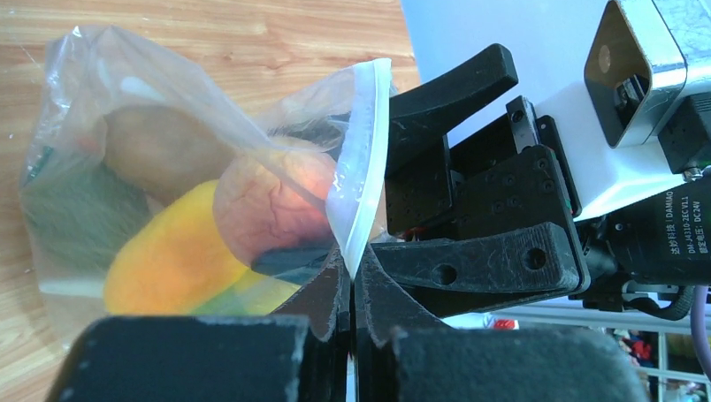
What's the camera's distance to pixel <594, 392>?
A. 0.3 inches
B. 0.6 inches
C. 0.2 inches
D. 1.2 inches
D
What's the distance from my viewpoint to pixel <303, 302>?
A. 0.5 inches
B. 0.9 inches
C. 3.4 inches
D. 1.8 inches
C
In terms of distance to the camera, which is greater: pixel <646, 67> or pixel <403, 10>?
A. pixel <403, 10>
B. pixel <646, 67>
A
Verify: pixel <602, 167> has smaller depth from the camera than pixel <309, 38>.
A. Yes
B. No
A
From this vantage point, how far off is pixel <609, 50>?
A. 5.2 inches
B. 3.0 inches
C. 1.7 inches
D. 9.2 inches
A
